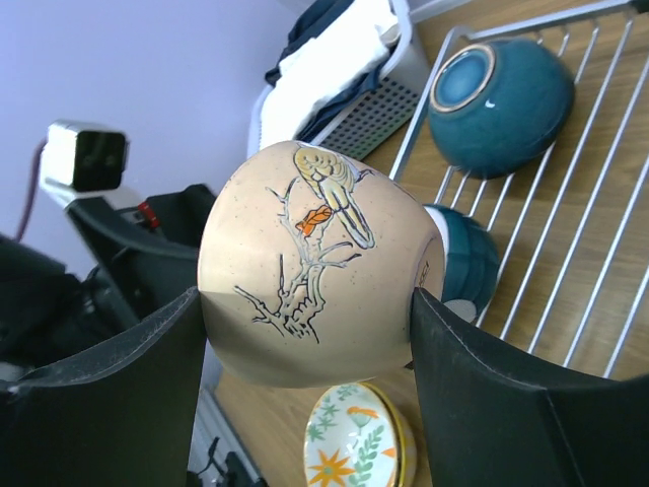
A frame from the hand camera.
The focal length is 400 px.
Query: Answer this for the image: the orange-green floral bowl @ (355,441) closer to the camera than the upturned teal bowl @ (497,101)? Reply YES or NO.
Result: NO
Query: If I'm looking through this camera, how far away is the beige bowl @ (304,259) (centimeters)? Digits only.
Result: 12.7
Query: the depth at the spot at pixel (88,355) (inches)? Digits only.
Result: 3.5
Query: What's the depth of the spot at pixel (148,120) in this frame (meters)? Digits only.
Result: 0.668
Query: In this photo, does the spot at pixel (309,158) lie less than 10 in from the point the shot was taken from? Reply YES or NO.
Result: YES
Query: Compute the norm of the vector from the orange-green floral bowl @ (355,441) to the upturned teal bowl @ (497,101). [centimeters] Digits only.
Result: 34.6
